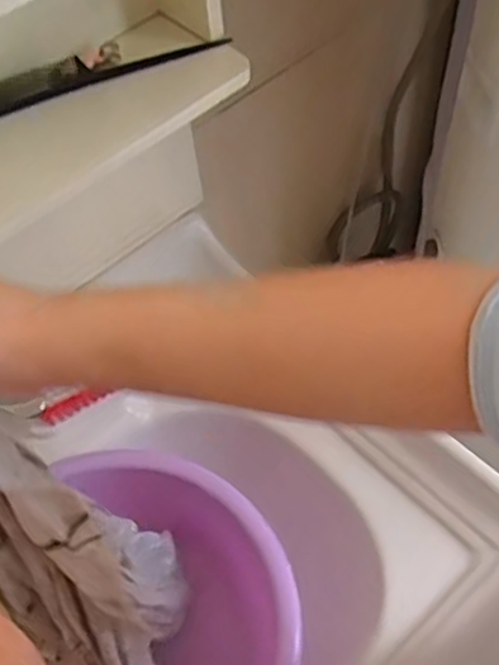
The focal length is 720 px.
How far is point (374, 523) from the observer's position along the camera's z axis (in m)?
0.624

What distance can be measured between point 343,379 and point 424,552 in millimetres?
368

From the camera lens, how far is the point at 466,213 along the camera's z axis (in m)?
0.807

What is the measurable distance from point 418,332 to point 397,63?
0.652 meters

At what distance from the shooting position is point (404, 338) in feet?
0.970

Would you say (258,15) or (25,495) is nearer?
(25,495)

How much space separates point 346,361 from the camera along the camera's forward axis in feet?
0.979

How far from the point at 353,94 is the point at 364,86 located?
14mm

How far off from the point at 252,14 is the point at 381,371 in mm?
572

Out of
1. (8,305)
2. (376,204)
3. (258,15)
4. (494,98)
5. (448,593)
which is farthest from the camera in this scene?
(376,204)

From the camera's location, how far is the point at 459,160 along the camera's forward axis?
2.446ft

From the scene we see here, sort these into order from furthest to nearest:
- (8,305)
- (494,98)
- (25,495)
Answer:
1. (494,98)
2. (25,495)
3. (8,305)

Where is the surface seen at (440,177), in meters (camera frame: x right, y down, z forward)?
(0.205, -0.166, 0.777)

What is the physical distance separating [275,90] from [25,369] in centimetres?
60.5

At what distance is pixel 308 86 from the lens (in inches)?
32.15

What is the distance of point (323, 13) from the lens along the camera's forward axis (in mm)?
765

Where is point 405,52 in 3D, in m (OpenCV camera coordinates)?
(0.184, -0.328, 0.850)

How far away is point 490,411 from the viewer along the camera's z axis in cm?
29.1

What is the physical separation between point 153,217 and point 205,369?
1.414 feet

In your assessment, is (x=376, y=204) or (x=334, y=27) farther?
(x=376, y=204)

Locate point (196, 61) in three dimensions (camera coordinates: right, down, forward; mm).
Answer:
(-39, -201, 538)

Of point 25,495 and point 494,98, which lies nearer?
point 25,495

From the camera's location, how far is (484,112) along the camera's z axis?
0.678 meters
